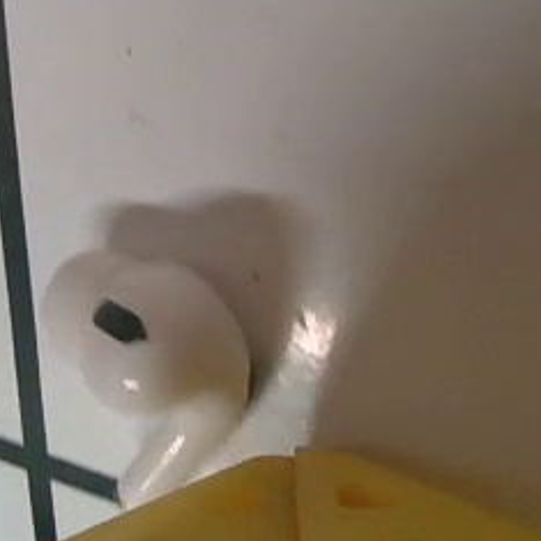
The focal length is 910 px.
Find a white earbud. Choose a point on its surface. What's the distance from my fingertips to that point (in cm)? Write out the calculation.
Where the fingertips would meet: at (298, 501), depth ≈ 9.3 cm
White earbud: at (157, 346), depth ≈ 8.6 cm
Forward = object depth - fingertip depth = 8.6 - 9.3 = -0.7 cm
Right of the fingertips ≈ -1.3 cm
Down from the fingertips ≈ -1.7 cm
Total distance = √(forward² + right² + down²) = √((-0.7)² + (-1.3)² + (-1.7)²) = 2.3 cm
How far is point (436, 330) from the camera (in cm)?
8.4
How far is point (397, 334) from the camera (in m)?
0.09
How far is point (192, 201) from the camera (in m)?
0.09
